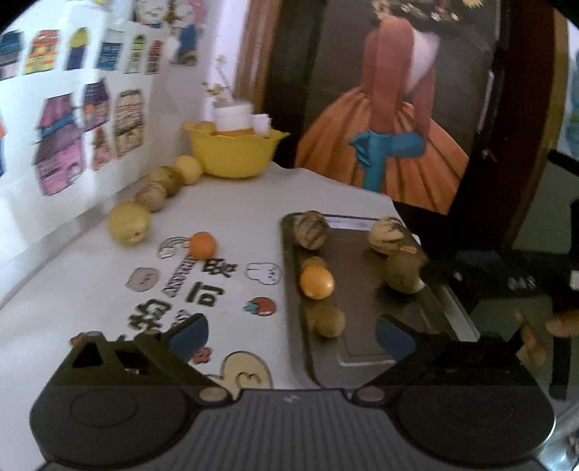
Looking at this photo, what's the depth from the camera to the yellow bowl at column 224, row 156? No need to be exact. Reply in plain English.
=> The yellow bowl at column 224, row 156 has a depth from the camera of 47 cm.
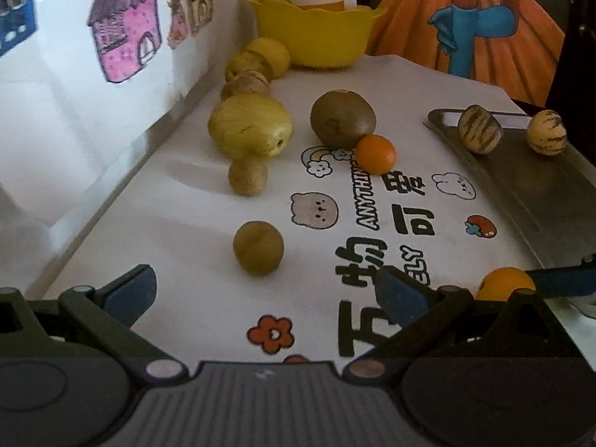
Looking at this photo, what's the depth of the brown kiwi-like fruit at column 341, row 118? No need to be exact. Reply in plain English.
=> The brown kiwi-like fruit at column 341, row 118 has a depth from the camera of 27 cm.
